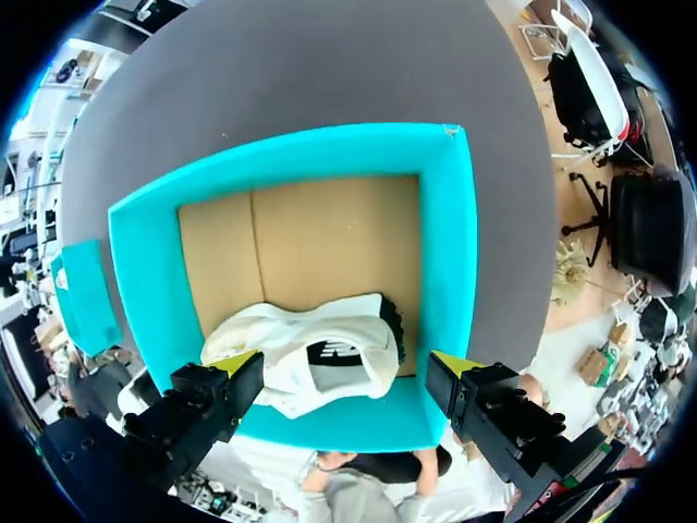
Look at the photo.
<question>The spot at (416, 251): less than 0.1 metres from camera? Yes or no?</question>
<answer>No</answer>
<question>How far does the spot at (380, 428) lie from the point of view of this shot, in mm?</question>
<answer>216 millimetres</answer>
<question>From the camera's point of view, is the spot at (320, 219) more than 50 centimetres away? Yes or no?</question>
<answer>No</answer>
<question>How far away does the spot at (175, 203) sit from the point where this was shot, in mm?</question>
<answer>256 millimetres</answer>
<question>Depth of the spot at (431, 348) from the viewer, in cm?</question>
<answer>23.1 centimetres</answer>
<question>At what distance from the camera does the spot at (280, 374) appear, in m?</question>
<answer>0.204 metres</answer>
